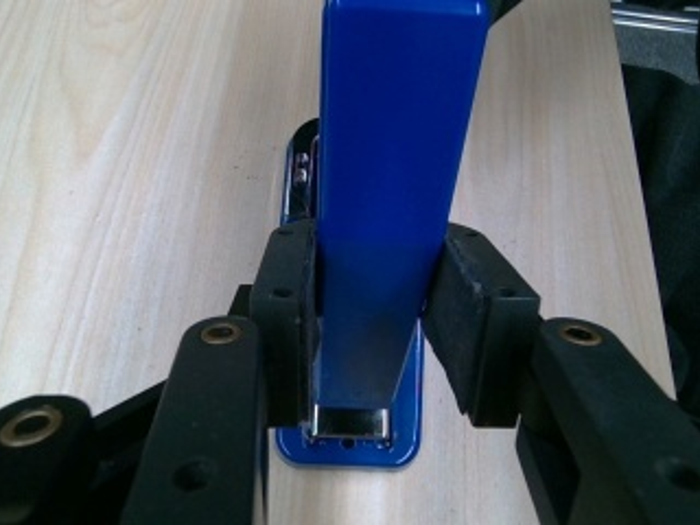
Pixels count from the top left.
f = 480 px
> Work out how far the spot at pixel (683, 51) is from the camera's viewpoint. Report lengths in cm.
105.2 centimetres.
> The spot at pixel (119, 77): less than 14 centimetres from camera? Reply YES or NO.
NO
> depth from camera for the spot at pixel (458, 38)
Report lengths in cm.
I'd say 6.8 centimetres.
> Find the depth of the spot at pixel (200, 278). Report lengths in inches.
It's 7.2 inches away.
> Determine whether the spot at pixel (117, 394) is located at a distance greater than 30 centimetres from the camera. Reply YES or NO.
NO
